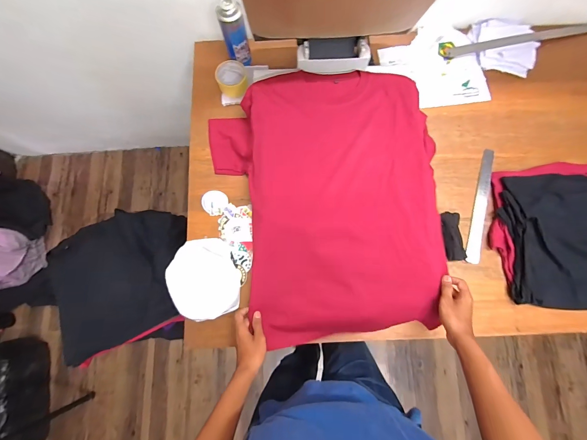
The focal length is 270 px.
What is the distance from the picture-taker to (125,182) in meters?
1.599

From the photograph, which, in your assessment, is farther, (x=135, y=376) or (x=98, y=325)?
(x=135, y=376)

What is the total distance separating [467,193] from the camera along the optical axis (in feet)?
2.460

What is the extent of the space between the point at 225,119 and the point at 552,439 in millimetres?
2147

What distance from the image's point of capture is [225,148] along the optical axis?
29.93 inches

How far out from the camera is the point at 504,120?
79.6cm

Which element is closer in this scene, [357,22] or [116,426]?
[357,22]

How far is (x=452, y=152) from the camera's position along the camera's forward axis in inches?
30.26

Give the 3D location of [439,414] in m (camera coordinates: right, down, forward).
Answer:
(0.733, 0.980, 1.366)

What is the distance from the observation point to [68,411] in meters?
1.349

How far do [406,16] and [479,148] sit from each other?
397 millimetres

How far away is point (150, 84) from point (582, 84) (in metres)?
1.979

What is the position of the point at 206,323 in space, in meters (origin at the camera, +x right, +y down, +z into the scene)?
(-0.221, 0.264, 0.693)

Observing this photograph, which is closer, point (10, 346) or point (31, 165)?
point (10, 346)

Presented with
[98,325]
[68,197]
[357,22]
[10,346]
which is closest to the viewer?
[357,22]

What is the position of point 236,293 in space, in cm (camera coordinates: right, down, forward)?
(-13.9, 17.9, 66.0)

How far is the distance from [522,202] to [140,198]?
170.1cm

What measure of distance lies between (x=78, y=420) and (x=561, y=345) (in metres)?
2.498

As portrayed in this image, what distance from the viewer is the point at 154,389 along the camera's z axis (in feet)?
4.586

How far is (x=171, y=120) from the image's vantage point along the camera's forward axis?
179.7cm

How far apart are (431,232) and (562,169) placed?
494mm

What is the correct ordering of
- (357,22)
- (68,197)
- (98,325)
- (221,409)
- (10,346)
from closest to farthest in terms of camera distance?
(221,409)
(357,22)
(98,325)
(10,346)
(68,197)

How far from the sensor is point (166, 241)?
37.53 inches
